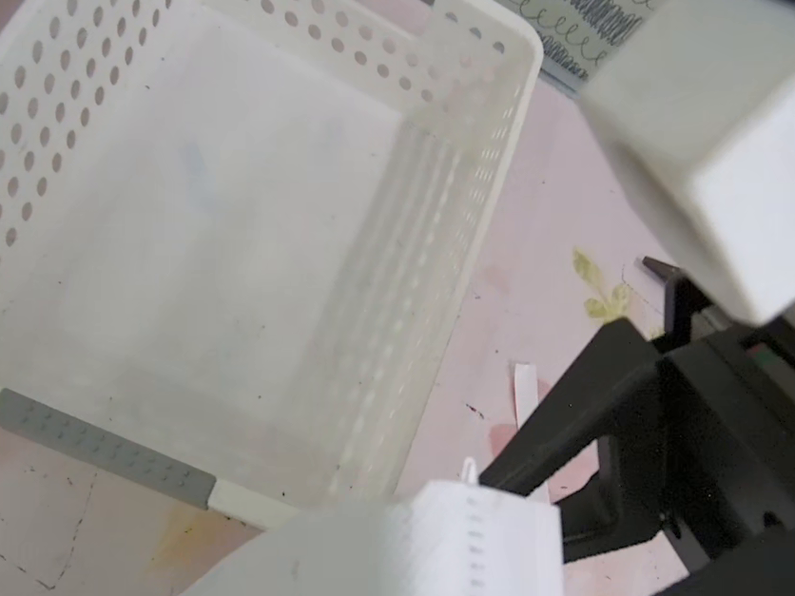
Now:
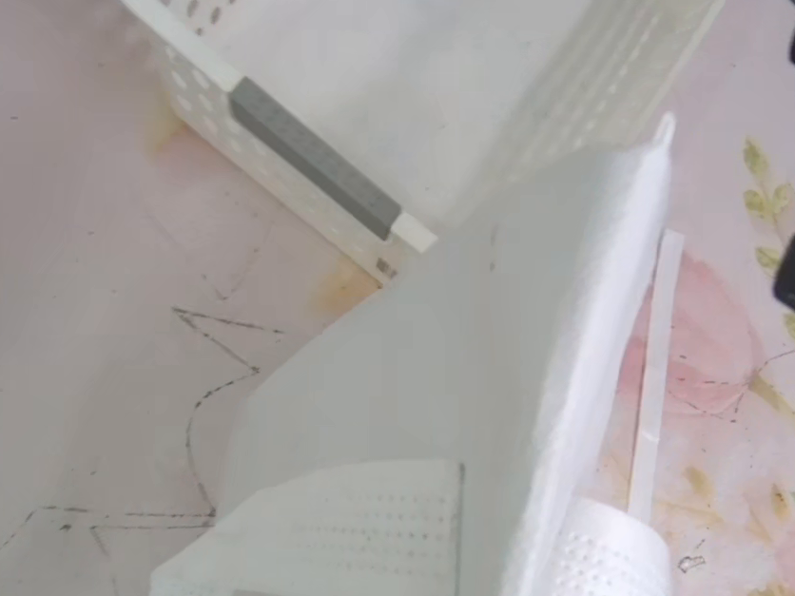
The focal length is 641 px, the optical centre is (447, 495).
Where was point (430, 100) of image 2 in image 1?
[241, 303]
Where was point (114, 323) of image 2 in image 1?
out of view
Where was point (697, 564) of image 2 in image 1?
out of view
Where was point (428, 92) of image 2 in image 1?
[237, 296]
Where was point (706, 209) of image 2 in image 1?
[550, 330]
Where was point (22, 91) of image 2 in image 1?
out of view
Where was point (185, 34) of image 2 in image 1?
out of view
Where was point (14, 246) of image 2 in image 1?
out of view
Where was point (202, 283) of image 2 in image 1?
[22, 579]
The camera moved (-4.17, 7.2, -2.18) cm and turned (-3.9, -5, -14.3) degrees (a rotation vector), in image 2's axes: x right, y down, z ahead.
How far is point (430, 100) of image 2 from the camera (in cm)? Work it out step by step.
Match in image 1: (241, 303)
Lens distortion: small, but non-square pixels can throw off triangulation
Depth by eye ≈ 37.1 cm
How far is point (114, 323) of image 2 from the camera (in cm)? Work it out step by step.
Match in image 1: out of view, so can't triangulate
Depth by eye ≈ 31.6 cm
